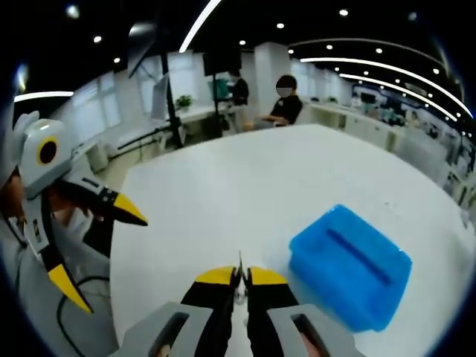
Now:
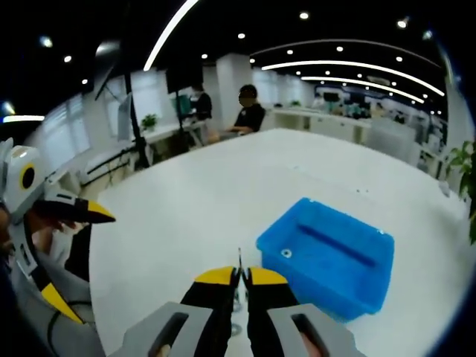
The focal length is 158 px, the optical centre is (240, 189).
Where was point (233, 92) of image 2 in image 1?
[271, 81]
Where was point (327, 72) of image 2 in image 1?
[366, 72]
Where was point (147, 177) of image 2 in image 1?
[177, 159]
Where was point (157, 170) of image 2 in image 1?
[188, 153]
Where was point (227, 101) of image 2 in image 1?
[264, 89]
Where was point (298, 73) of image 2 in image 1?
[337, 69]
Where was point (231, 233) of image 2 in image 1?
[263, 228]
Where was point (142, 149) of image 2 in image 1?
[176, 129]
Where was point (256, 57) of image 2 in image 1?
[294, 48]
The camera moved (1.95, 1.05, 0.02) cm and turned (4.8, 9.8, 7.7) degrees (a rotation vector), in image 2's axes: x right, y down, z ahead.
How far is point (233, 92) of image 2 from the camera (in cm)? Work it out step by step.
Same point in image 1: (271, 81)
Lens distortion: too large to triangulate
Estimated depth ≈ 299.9 cm
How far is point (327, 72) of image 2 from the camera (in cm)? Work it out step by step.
Same point in image 1: (366, 72)
Lens distortion: too large to triangulate
Estimated depth ≈ 338.1 cm
